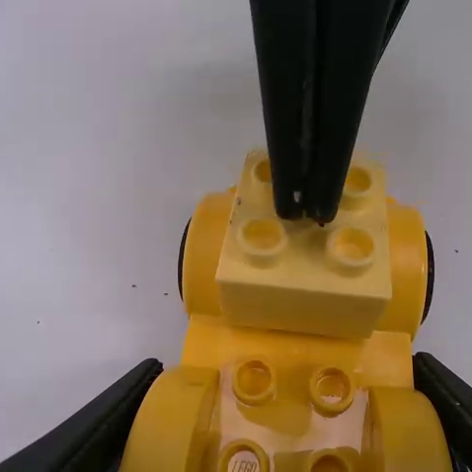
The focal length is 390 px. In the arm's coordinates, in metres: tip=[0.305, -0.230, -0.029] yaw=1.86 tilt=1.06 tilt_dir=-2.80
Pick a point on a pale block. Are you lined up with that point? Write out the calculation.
Pale block: at (303, 303)
Spot straight below the gripper: (284, 378)
Gap right in the picture ≈ 0.007 m
Gap up in the picture ≈ 0.006 m
Picture right, in the arm's axes = (cos(yaw), sin(yaw)) = (cos(1.86), sin(1.86)) = (-0.285, 0.958)
Picture up, in the arm's axes = (-sin(yaw), cos(yaw)) = (-0.958, -0.285)
Move = gap right * picture right + gap up * picture up = 0.007 * (-0.285, 0.958) + 0.006 * (-0.958, -0.285) = (-0.008, 0.005) m
New position = tip + move = (0.305, -0.230) + (-0.008, 0.005) = (0.297, -0.225) m
Distance to move = sqrt((-0.008)^2 + 0.005^2) = 0.009 m
Lined up (within 0.02 m)? 0.009 < 0.02, so yes
